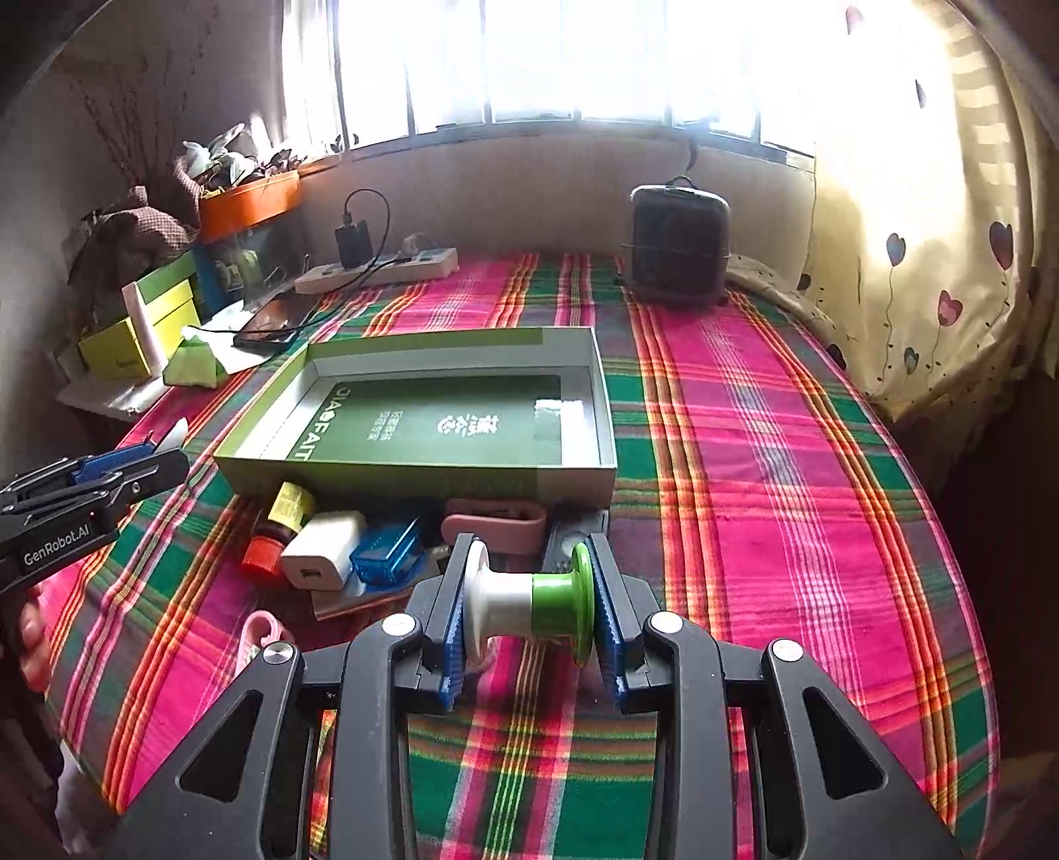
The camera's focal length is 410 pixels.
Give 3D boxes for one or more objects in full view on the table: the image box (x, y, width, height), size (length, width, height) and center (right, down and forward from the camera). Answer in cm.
- white power adapter: [280, 511, 86, 80], [3.9, 3.4, 3.0], [-9.6, 5.8, 17.1] cm
- red bottle with yellow label: [242, 482, 73, 96], [5.2, 2.2, 3.0], [-12.5, 5.6, 17.5] cm

